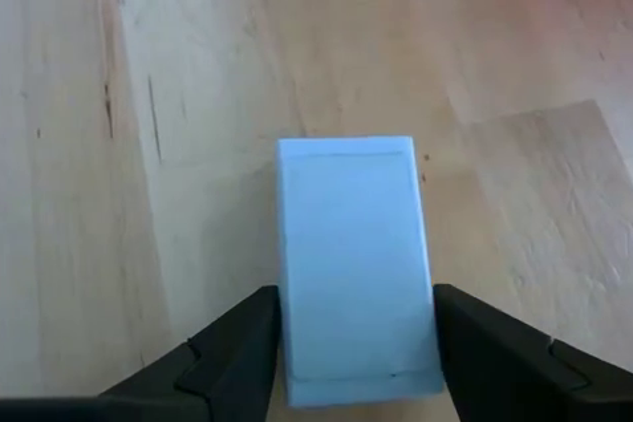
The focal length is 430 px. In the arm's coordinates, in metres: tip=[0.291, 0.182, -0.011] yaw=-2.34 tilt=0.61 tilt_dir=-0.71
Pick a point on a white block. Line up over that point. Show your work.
White block: pixel (351, 259)
Spot straight below the gripper: (365, 312)
Error right in the image ≈ -0.003 m
Error up in the image ≈ 0.011 m
Image right, in the arm's axes = (cos(yaw), sin(yaw)) = (cos(-2.34), sin(-2.34)) = (-0.696, -0.718)
Image up, in the arm's axes = (-sin(yaw), cos(yaw)) = (0.718, -0.696)
Move = error right * image right + error up * image up = -0.003 * (-0.696, -0.718) + 0.011 * (0.718, -0.696) = (0.010, -0.006) m
New position = tip + move = (0.291, 0.182) + (0.010, -0.006) = (0.301, 0.176) m
Length of the move = sqrt(0.010^2 + (-0.006)^2) = 0.012 m
Already lined up (within 0.02 m)? 0.012 < 0.02, so yes
